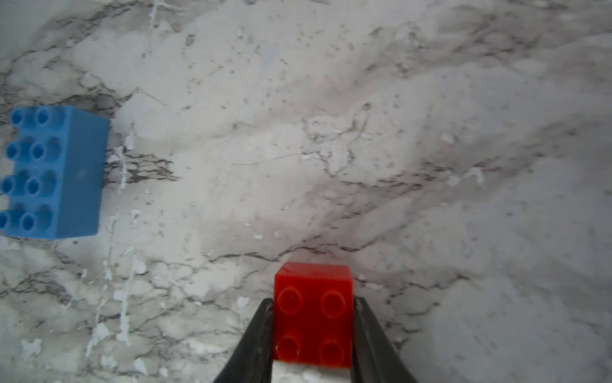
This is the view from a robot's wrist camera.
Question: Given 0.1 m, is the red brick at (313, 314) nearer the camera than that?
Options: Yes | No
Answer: Yes

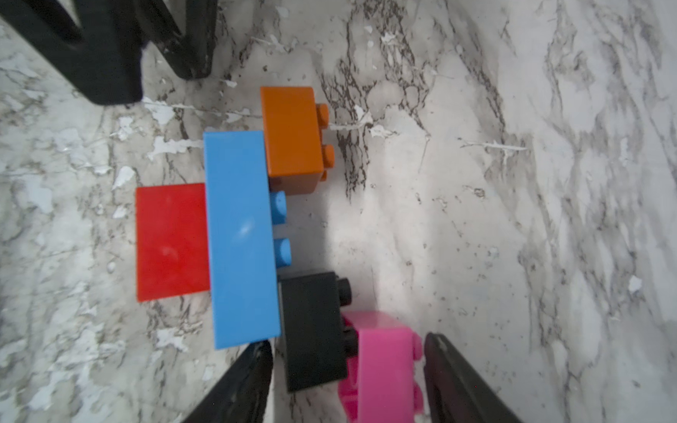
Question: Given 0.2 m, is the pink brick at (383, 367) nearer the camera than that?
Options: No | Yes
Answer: Yes

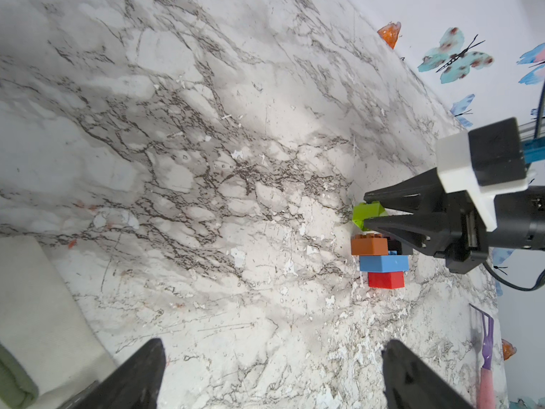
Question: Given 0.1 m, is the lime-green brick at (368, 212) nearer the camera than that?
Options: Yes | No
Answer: No

